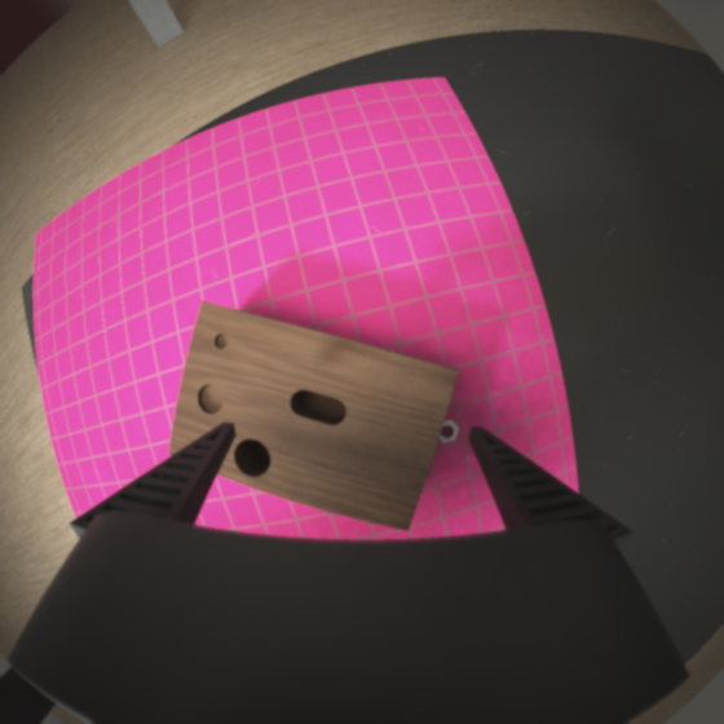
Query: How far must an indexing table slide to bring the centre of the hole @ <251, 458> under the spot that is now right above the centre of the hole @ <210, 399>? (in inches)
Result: 1.4 inches.
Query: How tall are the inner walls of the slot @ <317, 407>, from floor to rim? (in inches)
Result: 1.0 inches.
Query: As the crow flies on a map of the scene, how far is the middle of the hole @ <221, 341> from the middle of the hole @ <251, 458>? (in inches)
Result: 2.4 inches.
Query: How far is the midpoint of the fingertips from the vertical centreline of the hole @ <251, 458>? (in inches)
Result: 2.2 inches.
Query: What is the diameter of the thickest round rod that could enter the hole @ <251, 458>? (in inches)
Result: 0.8 inches.
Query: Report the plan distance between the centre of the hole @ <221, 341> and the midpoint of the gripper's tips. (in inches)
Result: 3.0 inches.
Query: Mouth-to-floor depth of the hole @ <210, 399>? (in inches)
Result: 0.2 inches.
